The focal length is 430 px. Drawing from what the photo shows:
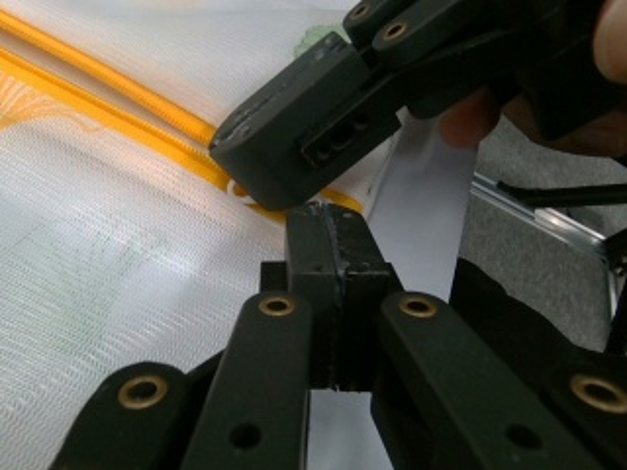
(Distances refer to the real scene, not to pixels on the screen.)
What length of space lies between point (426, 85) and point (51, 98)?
3.74 inches

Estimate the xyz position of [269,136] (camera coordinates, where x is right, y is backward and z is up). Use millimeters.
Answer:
(-9, -90, 21)

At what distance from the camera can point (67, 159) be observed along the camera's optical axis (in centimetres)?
10.2

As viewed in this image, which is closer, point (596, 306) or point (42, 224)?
point (42, 224)

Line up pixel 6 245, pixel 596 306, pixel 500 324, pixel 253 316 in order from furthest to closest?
1. pixel 596 306
2. pixel 500 324
3. pixel 6 245
4. pixel 253 316

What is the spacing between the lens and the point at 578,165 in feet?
4.343

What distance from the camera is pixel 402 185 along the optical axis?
0.138 m

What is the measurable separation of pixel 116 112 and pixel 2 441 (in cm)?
8.2

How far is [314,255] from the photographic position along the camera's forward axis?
0.248ft

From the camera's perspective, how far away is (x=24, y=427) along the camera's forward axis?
0.074m

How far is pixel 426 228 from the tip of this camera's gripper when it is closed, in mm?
39

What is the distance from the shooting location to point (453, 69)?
0.081 m

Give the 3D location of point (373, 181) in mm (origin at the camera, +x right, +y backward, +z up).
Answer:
(18, -133, 17)

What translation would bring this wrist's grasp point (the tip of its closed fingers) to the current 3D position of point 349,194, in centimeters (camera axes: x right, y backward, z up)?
(1.0, -1.6, 1.4)

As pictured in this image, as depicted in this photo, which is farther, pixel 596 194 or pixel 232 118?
pixel 596 194

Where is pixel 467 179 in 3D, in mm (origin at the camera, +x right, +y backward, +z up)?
(52, -148, 19)

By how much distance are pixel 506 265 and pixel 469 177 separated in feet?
3.223

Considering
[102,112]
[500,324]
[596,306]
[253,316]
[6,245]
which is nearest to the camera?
[253,316]

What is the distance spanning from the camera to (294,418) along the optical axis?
4.8 cm

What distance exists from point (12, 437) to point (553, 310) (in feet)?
3.735

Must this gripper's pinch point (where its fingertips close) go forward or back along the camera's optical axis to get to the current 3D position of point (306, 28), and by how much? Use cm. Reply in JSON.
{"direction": "forward", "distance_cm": 4.7}

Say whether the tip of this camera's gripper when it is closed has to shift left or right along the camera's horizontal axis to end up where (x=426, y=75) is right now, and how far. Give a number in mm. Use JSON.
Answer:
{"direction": "right", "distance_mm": 21}

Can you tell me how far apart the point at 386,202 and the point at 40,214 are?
0.094m

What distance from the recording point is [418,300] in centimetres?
6.9

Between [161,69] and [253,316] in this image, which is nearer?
[253,316]

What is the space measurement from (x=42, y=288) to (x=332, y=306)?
0.206 feet

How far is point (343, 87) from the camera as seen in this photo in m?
0.087
